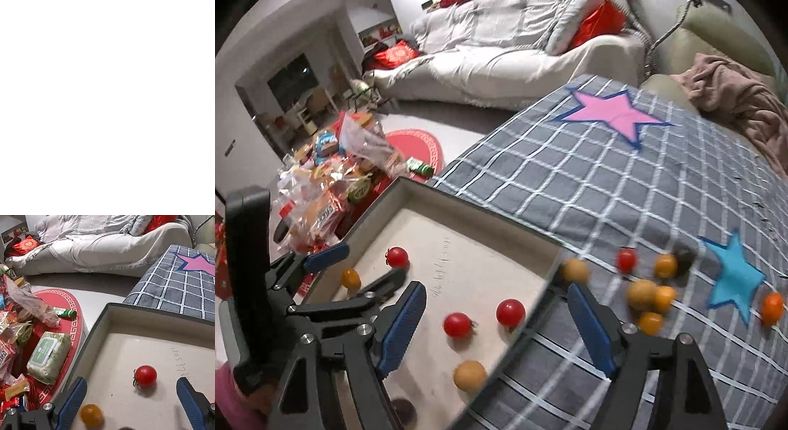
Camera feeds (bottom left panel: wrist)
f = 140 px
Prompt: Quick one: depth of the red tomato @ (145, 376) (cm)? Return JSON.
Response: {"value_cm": 12.0}

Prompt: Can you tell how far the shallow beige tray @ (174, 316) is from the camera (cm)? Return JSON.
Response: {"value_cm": 15.5}

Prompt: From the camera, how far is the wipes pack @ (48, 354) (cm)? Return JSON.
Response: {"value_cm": 35.7}

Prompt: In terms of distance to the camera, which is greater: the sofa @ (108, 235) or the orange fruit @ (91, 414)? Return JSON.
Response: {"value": "sofa"}

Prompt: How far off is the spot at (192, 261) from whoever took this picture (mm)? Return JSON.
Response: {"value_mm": 348}

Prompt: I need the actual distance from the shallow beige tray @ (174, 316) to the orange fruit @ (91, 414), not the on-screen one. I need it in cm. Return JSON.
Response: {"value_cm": 14.6}

